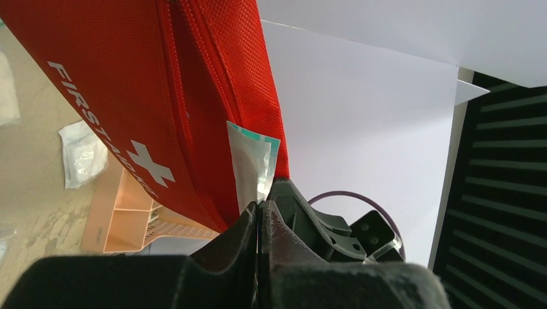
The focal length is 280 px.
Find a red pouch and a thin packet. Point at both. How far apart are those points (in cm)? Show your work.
Red pouch: at (141, 84), depth ≈ 12.5 cm
Thin packet: at (253, 167), depth ≈ 12.9 cm
Gap in the image plane ≈ 6.3 cm
Depth gap = 12.9 - 12.5 = 0.4 cm
Total distance = √(gap in the image plane² + depth gap²) = √(6.3² + 0.4²) = 6.3 cm
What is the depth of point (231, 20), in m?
0.103
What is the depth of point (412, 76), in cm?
93.2
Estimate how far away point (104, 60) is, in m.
0.126
